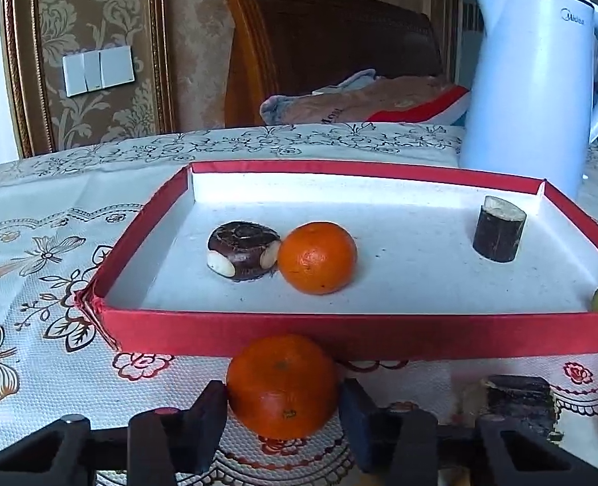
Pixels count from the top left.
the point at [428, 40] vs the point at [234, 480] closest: The point at [234, 480]
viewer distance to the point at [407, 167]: 344 millimetres
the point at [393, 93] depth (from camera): 1404 millimetres
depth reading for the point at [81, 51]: 761 millimetres
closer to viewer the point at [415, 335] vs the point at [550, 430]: The point at [550, 430]
